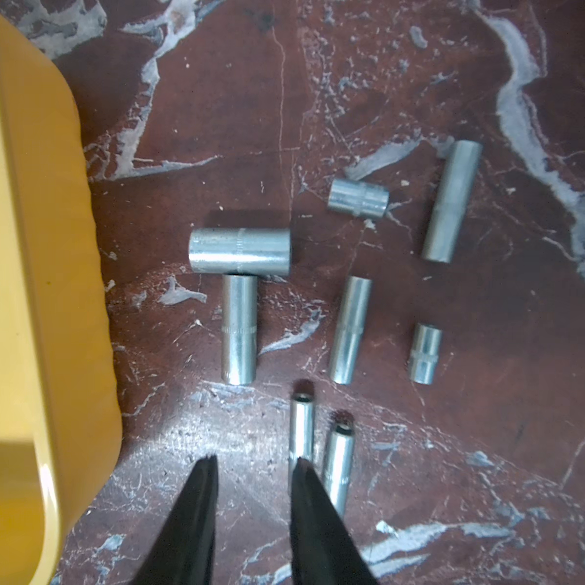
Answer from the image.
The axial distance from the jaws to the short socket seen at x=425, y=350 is 0.057m.
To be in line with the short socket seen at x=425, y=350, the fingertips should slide 0.076m right.
